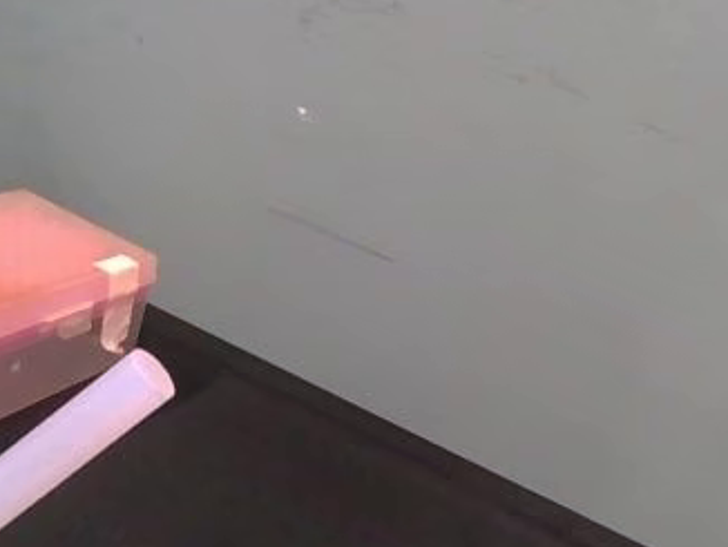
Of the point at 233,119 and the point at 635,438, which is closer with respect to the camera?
the point at 635,438

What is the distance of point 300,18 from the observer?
706mm

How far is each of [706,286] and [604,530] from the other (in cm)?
28.8

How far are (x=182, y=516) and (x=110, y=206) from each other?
538 millimetres

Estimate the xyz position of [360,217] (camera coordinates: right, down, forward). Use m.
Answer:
(-0.002, -0.045, 0.729)

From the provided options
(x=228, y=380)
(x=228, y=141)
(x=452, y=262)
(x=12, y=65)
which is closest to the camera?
(x=228, y=380)

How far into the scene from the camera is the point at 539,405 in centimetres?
70.9

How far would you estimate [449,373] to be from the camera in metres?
0.733

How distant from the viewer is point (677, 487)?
67.9 cm

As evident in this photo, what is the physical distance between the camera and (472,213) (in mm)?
691

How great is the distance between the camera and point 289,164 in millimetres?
744

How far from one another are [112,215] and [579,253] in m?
0.427

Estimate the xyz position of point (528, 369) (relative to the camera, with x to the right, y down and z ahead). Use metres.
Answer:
(0.133, 0.078, 0.705)

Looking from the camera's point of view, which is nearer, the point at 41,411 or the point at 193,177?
the point at 41,411

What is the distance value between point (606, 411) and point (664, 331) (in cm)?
8.2

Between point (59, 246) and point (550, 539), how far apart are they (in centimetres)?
25.4

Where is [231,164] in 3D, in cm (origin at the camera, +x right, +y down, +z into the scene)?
(-11.2, -9.2, 76.5)

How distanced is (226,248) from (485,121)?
0.855ft

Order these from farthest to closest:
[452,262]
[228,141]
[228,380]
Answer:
[228,141] → [452,262] → [228,380]

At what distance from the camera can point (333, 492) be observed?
37.6 cm

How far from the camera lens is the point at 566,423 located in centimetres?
70.3

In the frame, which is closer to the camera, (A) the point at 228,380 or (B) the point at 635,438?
(A) the point at 228,380

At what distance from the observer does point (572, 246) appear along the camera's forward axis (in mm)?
666
